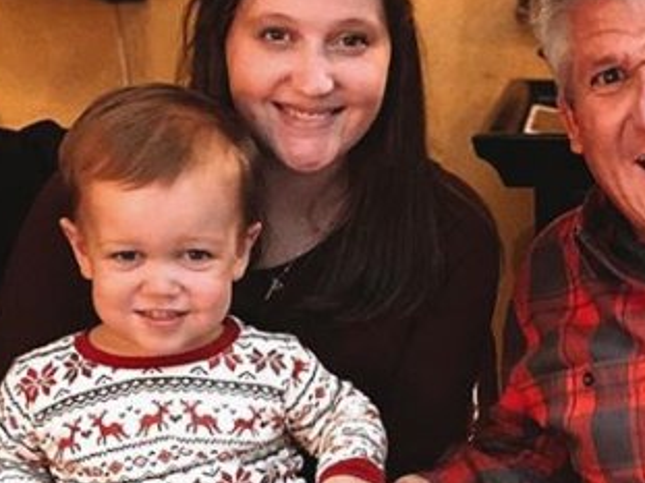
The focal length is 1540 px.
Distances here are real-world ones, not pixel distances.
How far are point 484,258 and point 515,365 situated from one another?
6.1 inches

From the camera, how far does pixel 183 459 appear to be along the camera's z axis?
1.50 m

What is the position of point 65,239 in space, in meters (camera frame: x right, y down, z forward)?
(-0.28, 0.00, 1.70)

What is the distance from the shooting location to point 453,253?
1.67 metres

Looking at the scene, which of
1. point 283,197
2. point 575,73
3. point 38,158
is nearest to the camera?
point 575,73

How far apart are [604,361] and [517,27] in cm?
93

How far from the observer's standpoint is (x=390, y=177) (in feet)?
5.48

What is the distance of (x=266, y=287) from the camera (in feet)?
5.50

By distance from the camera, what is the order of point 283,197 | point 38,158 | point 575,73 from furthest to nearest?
point 38,158 > point 283,197 > point 575,73

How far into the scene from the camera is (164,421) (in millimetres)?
1505

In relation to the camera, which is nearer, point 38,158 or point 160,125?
point 160,125

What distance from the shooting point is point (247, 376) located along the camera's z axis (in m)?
1.54

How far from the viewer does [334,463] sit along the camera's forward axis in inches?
60.0

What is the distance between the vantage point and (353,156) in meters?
1.70

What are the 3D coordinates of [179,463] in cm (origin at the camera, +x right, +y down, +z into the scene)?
(-14, 21, 150)

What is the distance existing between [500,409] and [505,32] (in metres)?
0.86

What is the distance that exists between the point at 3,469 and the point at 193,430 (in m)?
0.22

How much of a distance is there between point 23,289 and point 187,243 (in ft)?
0.94

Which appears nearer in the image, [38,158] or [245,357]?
[245,357]

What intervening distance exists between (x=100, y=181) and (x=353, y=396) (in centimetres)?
34

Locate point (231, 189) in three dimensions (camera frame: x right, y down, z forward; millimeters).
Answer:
(-88, -51, 1509)

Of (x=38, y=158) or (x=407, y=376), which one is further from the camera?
(x=38, y=158)

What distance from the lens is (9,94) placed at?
3.06 metres
